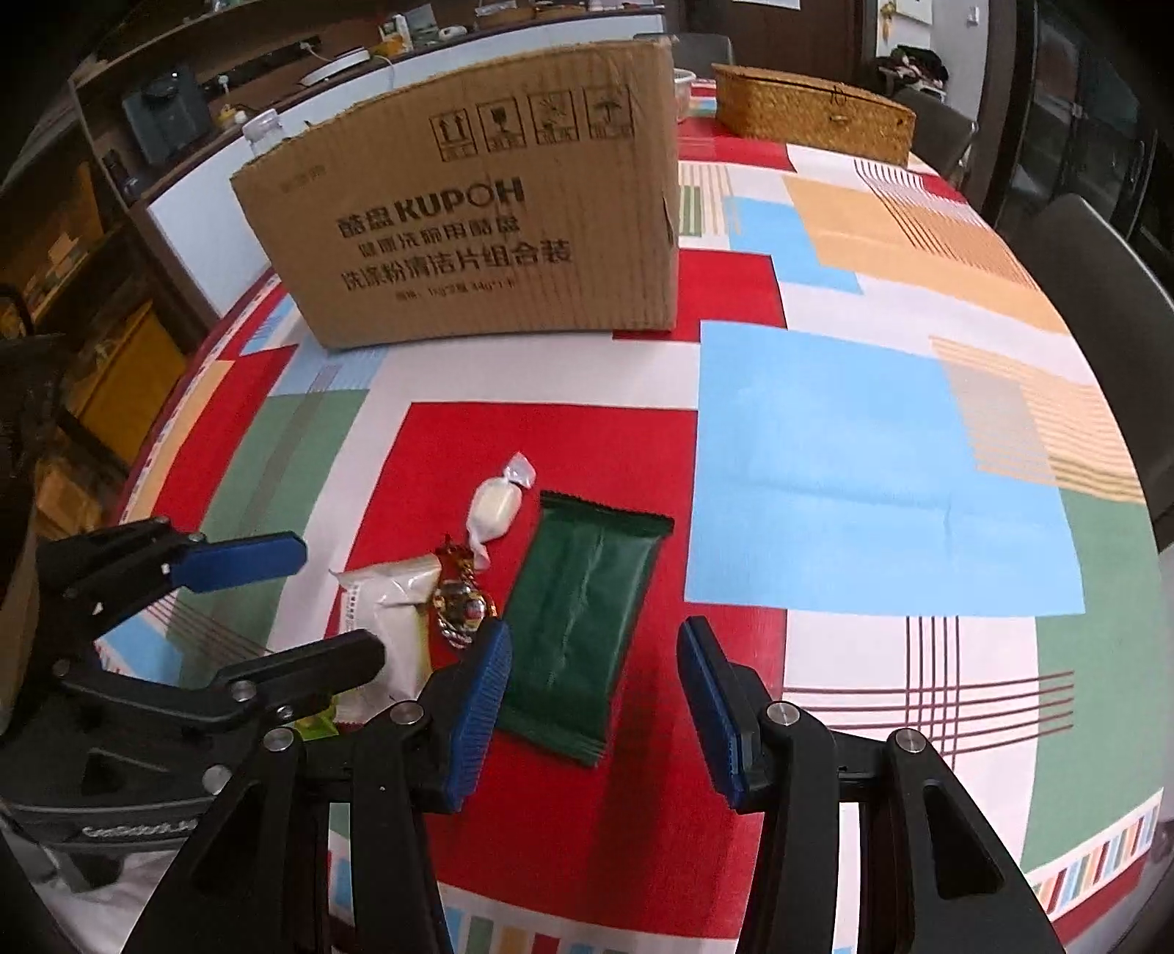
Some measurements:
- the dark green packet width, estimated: 5 centimeters
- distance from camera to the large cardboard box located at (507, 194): 16 centimeters
